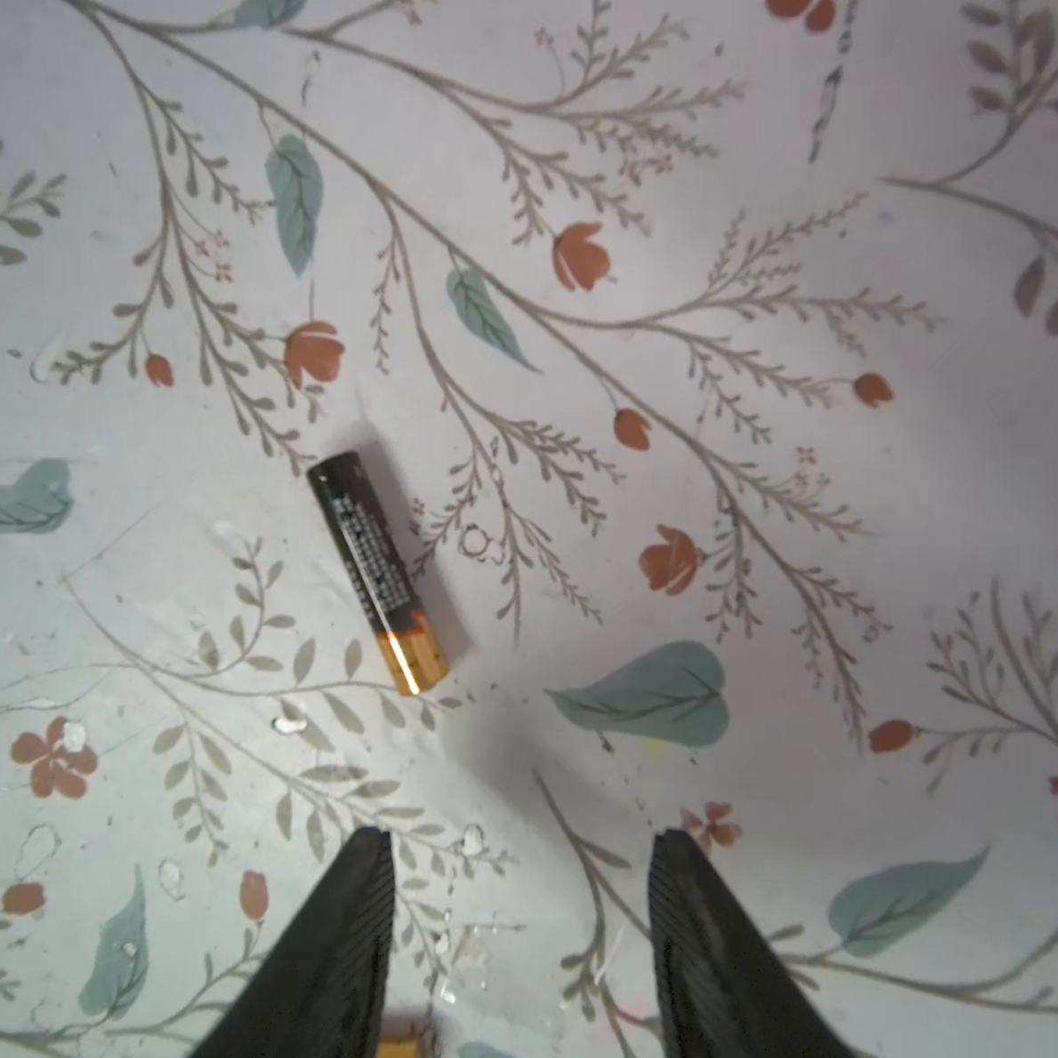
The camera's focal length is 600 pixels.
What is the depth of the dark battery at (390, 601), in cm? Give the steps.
Actual span: about 4.3 cm
Edge pixels: (329, 458), (427, 687)
Apparent span = sqrt((427 - 329)^2 + (687 - 458)^2) = 249 px
Depth = focal length * actual span / apparent span = 600 * 4.3 / 249 = 10.4 cm
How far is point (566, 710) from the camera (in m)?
0.117
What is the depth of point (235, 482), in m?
0.117
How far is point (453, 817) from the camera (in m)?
0.119
